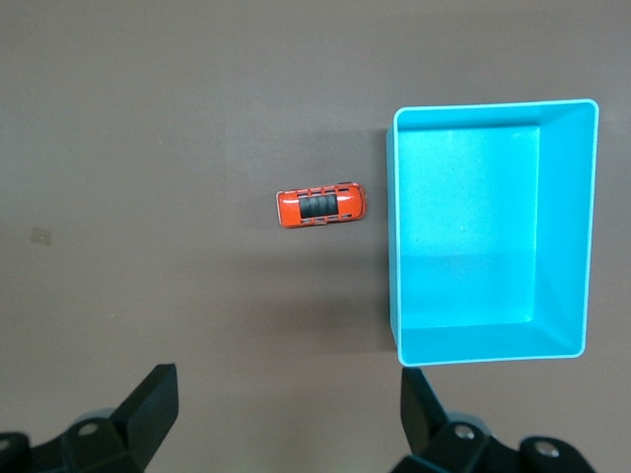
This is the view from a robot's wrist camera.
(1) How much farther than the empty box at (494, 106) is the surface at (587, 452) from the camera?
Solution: The surface at (587, 452) is farther by 7.0 in.
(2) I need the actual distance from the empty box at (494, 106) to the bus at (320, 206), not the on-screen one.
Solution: Estimated: 9.3 in.
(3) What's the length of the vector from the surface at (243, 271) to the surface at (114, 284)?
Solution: About 7.6 in.
